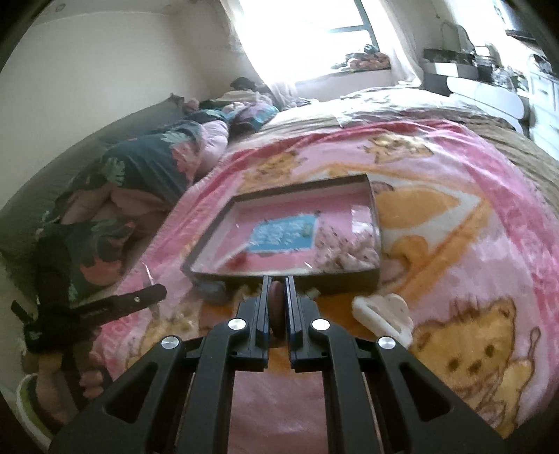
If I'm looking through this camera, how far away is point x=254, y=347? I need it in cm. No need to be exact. 7 centimeters
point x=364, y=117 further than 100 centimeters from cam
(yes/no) No
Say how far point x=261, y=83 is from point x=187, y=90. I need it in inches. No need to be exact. 38 inches
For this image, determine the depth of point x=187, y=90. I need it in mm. 2060 millimeters
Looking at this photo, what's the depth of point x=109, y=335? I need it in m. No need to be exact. 0.30 meters
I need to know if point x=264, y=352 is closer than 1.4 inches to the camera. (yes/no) No
